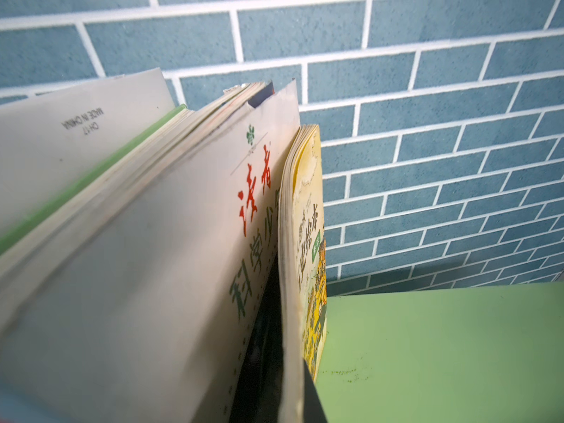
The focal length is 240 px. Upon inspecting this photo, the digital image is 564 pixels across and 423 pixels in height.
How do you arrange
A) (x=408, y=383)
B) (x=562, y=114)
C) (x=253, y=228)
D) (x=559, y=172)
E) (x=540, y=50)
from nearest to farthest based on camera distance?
(x=253, y=228), (x=408, y=383), (x=540, y=50), (x=562, y=114), (x=559, y=172)

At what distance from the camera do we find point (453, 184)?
37.3cm

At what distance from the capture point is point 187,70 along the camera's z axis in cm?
23.7

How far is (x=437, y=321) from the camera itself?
0.940 ft

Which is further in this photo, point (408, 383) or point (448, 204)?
point (448, 204)

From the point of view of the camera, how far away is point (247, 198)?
4.23 inches

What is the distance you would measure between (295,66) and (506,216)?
479mm

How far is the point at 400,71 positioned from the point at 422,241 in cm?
28.2

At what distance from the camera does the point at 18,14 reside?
0.657 feet

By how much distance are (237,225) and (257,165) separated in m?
0.030

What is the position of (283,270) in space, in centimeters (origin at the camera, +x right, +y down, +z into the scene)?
(0.1, 2.0, 8.1)

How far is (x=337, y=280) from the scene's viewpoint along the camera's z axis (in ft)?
1.442

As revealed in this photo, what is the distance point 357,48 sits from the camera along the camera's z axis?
0.253 m

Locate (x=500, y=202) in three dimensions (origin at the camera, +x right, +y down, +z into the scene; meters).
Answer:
(0.392, -0.013, 0.416)

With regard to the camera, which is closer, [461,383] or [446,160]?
[461,383]

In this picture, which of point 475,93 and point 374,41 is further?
point 475,93

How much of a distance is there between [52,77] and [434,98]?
0.396 m

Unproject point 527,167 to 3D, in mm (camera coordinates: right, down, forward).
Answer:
(404, -66, 385)

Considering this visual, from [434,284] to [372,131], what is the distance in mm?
397

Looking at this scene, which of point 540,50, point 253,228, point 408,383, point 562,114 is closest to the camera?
point 253,228

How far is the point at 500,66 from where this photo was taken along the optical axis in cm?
29.1

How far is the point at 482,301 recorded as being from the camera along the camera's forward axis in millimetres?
304

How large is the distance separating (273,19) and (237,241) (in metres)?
0.217
